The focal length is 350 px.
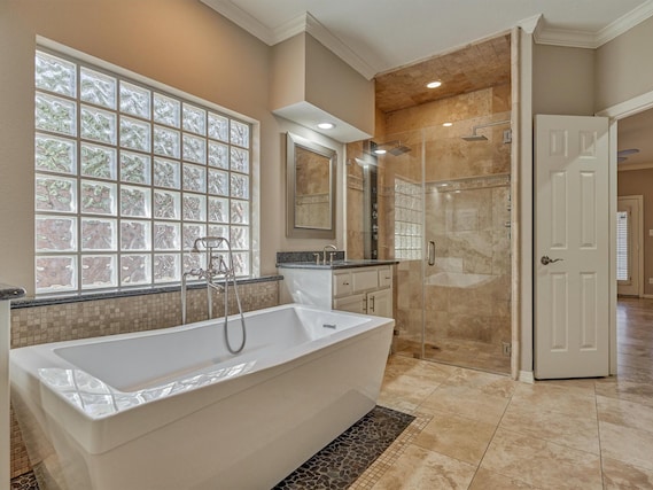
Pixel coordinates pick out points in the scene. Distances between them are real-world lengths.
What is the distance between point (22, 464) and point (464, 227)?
3.69 m

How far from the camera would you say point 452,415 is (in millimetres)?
2198

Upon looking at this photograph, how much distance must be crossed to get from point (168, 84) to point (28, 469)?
6.94 feet

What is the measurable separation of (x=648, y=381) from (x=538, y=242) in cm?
130

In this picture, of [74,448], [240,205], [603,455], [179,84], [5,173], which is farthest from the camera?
[240,205]

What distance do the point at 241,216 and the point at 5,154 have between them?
4.79 ft

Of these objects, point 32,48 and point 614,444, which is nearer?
point 32,48

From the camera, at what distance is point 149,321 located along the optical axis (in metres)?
2.00

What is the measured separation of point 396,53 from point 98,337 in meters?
3.13

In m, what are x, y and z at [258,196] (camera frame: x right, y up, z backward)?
(-0.54, 0.38, -2.76)

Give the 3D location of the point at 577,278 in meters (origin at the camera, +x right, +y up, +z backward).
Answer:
(1.95, -0.26, -2.85)

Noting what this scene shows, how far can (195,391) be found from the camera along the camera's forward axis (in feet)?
3.48

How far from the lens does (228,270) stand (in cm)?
221

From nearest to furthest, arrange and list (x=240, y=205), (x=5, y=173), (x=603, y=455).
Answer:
(x=5, y=173) < (x=603, y=455) < (x=240, y=205)

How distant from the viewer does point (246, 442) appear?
128 cm

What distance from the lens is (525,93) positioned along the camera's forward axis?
111 inches

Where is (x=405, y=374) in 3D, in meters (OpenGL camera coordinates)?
(0.64, -1.05, -2.90)

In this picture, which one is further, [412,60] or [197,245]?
[412,60]

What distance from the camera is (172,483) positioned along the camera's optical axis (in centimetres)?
106

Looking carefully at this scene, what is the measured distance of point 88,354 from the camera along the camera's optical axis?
5.09 ft

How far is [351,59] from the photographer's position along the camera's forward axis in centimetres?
314

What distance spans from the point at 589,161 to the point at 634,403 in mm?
1743

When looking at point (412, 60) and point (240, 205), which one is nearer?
point (240, 205)
